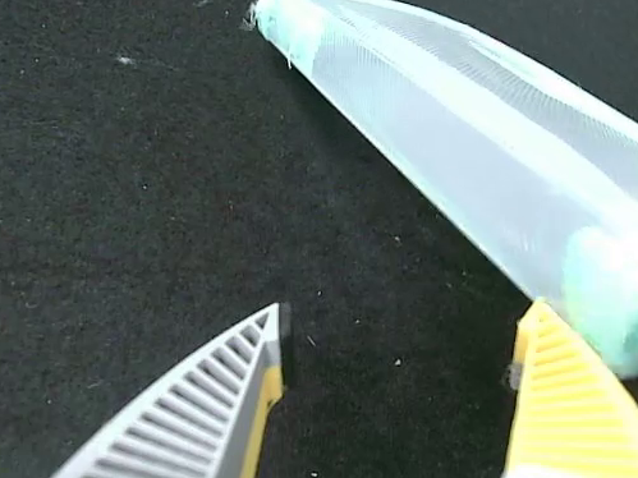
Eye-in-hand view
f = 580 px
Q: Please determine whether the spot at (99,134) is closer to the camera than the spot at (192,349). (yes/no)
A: No.
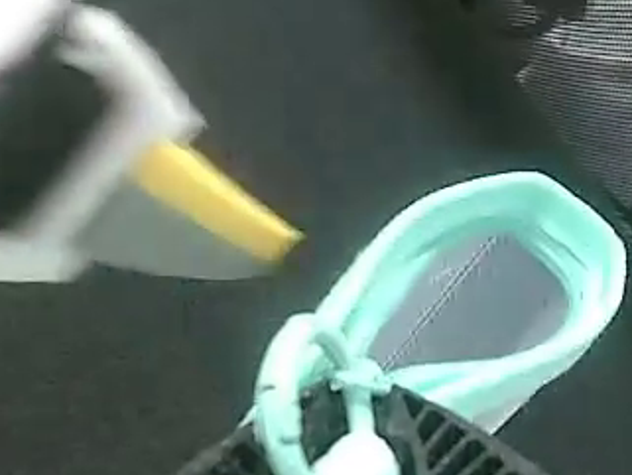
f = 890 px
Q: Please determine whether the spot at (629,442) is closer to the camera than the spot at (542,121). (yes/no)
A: Yes.
